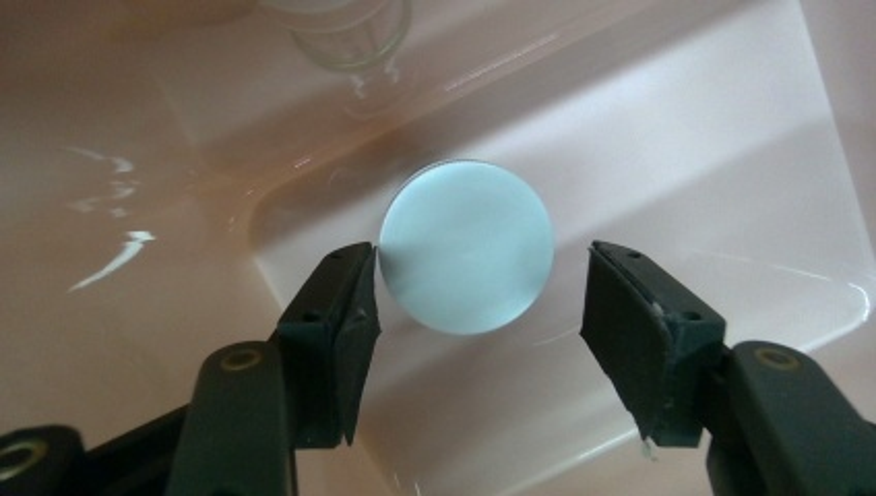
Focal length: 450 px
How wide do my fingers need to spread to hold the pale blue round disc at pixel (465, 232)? 3.5 centimetres
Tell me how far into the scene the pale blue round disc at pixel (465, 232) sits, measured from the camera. 9.1 centimetres
